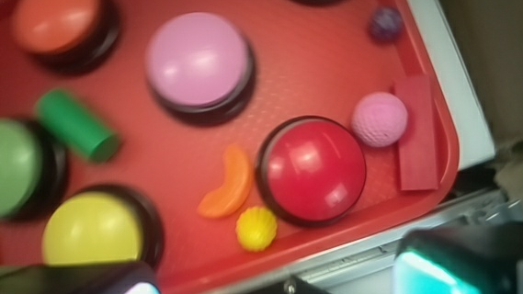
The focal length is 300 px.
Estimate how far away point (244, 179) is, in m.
0.237
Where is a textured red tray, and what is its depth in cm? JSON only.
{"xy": [184, 186], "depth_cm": 24.4}
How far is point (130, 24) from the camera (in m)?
0.250
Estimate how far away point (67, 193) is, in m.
0.238
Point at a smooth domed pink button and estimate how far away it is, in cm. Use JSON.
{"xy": [198, 62], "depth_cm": 21.6}
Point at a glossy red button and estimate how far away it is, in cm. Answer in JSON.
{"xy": [313, 168], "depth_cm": 21.3}
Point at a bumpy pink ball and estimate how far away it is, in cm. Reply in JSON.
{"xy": [379, 118], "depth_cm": 21.8}
